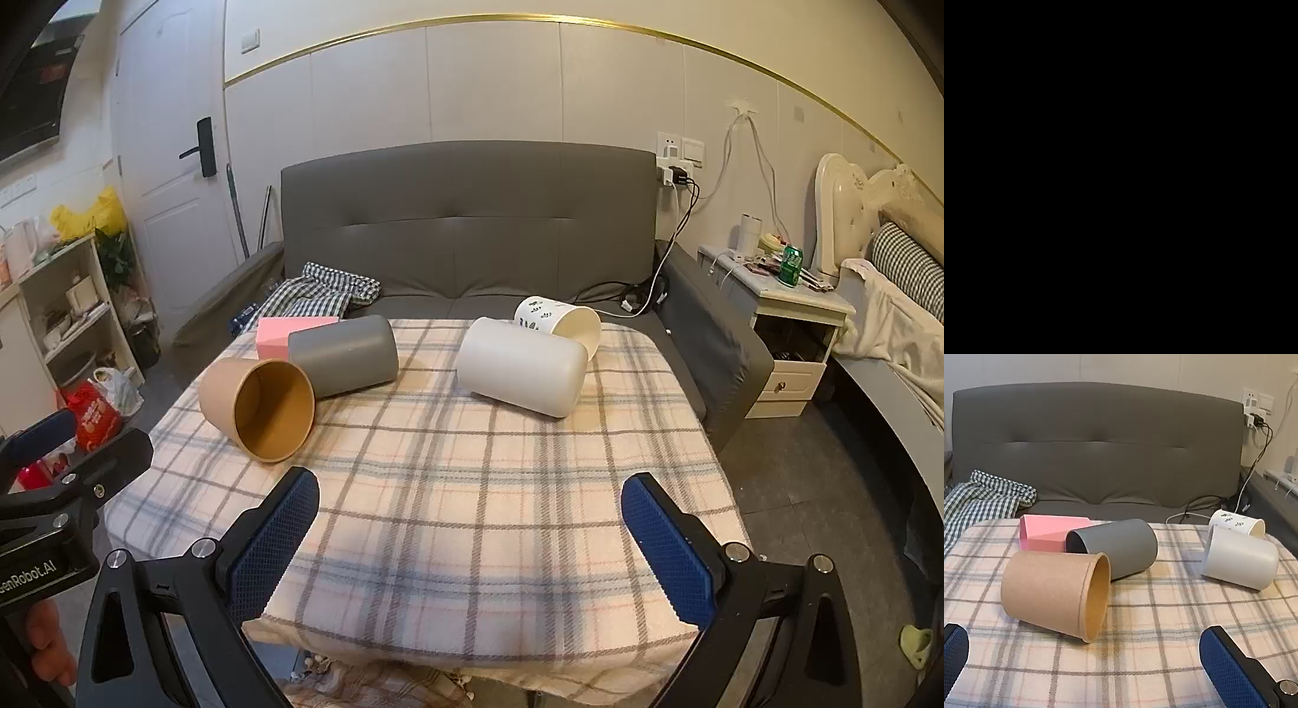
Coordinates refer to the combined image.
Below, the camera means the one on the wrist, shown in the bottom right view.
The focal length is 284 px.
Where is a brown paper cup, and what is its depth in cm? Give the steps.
Location: (1055, 596)
Edges: (1052, 630), (1056, 552)
Span in the image = sqrt((1056 - 1052)^2 + (630 - 552)^2) = 78 px
Real span: about 7.1 cm
Depth = focal length * real span / span in the image = 284 * 7.1 / 78 = 25.9 cm
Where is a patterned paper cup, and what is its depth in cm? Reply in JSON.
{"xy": [1236, 523], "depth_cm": 39.8}
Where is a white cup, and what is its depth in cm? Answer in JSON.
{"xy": [1241, 564], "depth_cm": 32.5}
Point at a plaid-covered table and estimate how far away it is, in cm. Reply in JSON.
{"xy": [1075, 692], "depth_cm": 22.6}
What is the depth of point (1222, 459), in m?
0.974
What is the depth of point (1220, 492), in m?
1.021
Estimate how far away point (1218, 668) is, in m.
0.090
